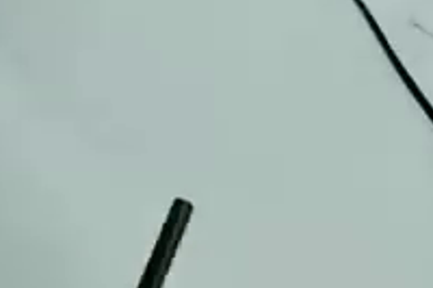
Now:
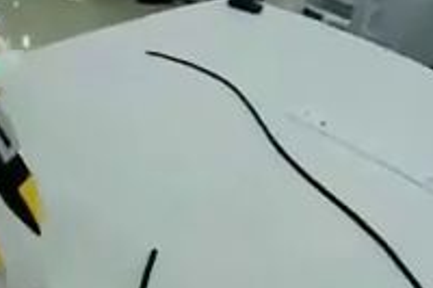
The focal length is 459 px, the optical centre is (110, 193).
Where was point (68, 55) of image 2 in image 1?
out of view
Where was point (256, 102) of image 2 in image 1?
out of view
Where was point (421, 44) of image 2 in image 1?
out of view
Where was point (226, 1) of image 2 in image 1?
out of view
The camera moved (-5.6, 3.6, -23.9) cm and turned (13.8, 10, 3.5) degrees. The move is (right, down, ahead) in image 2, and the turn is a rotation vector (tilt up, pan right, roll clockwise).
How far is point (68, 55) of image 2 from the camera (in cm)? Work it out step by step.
In image 1: out of view, so can't triangulate
Estimated depth ≈ 81.7 cm
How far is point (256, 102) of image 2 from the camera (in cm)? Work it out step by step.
In image 1: out of view, so can't triangulate
Estimated depth ≈ 69.9 cm
